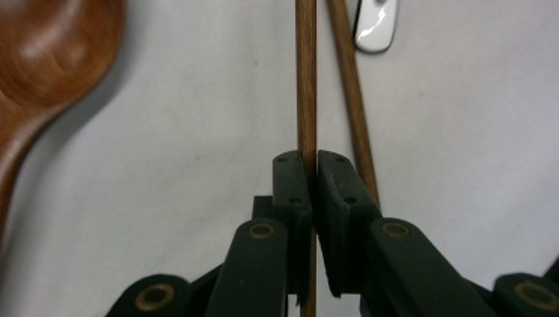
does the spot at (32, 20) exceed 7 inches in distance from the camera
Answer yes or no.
no

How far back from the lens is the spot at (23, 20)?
about 4.1 inches

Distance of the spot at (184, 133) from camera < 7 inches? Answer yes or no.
yes

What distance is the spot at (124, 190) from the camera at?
about 4.8 inches

